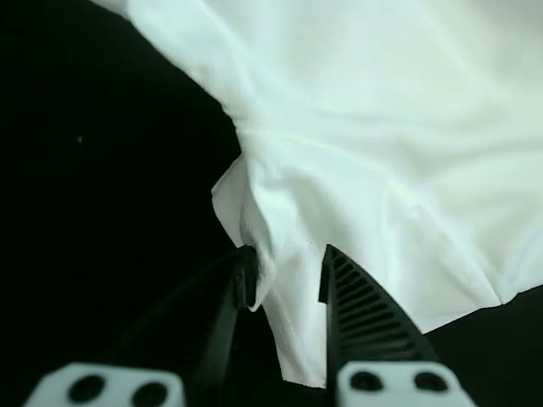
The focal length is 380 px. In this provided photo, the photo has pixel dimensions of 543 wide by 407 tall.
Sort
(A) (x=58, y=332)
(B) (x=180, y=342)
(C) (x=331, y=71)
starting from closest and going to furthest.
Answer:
(B) (x=180, y=342) < (C) (x=331, y=71) < (A) (x=58, y=332)

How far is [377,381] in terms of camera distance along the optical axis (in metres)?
0.077

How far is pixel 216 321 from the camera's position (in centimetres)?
9.5

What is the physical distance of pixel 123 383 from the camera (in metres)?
0.072

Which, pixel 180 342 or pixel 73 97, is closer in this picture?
pixel 180 342

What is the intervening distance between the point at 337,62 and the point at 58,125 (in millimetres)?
112

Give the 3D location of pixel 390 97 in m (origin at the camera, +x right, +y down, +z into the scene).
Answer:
(0.042, -0.041, 0.149)

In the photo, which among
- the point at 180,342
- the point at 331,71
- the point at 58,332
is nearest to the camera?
the point at 180,342

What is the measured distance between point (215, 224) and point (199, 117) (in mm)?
46

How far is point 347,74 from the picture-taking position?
14.3 cm

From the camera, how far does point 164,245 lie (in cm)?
17.2

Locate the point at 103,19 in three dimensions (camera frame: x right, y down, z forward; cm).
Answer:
(-6.6, -6.9, 14.3)

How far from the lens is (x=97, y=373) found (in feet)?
0.244

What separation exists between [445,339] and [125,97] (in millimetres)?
186

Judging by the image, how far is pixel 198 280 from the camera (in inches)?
4.34

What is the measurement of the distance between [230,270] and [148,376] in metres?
0.045

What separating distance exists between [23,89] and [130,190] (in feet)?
0.180

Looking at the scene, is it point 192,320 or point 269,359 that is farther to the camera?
point 269,359

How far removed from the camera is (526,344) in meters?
0.196

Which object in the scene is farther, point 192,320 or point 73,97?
point 73,97

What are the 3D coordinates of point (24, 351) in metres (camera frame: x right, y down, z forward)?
(-0.124, 0.071, 0.185)

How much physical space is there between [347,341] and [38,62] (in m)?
0.149

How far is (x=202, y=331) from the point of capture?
0.300 ft
